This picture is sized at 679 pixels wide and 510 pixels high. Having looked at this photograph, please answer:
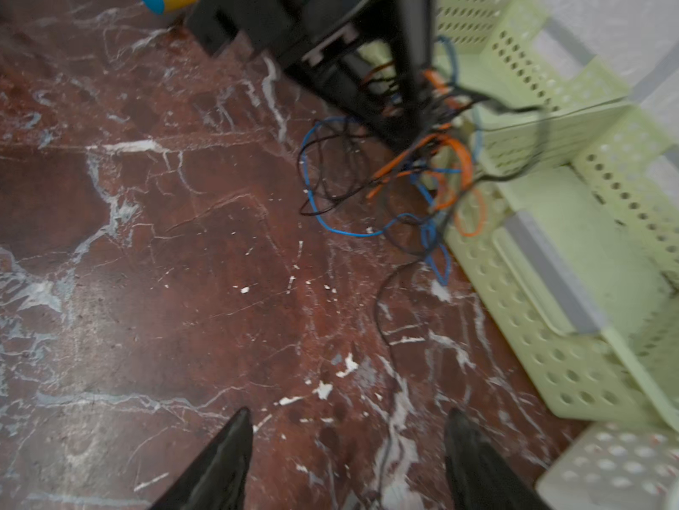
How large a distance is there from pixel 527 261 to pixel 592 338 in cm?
5.5

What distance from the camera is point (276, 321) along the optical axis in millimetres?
199

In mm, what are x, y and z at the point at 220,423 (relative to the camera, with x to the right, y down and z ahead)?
(-69, 91, 167)

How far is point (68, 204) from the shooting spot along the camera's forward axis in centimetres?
19.9

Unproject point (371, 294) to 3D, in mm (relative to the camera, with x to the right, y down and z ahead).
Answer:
(25, 29, 226)

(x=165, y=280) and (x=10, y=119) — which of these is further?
(x=10, y=119)

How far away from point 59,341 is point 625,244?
0.531 meters

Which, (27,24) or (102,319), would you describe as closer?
(102,319)

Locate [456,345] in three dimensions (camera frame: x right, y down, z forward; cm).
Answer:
(9.4, 6.7, 22.4)

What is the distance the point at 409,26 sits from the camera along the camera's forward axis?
0.330 feet

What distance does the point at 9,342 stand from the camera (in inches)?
6.30

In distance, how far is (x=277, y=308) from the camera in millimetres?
203

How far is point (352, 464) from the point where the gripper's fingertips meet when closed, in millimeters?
104

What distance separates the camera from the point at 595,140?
35.2 cm

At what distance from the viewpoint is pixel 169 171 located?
0.749 feet

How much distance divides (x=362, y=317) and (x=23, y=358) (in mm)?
197

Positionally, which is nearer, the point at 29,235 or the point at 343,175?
the point at 29,235

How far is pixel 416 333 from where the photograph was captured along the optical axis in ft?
0.724

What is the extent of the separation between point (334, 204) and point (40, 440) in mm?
221

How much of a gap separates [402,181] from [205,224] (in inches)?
7.29

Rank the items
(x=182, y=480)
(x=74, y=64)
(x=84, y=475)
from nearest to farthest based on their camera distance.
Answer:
(x=182, y=480)
(x=84, y=475)
(x=74, y=64)

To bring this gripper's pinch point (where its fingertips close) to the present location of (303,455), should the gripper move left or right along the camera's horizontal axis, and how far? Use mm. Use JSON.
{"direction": "left", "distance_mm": 24}

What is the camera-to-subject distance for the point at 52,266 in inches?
7.12

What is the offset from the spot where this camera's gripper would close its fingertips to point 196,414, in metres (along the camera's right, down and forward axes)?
(-0.085, 0.034, 0.071)

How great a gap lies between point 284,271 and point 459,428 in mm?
159

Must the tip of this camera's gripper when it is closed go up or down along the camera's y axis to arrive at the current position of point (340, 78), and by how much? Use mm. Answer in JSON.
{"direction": "up", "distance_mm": 132}

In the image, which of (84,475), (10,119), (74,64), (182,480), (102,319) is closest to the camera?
(182,480)
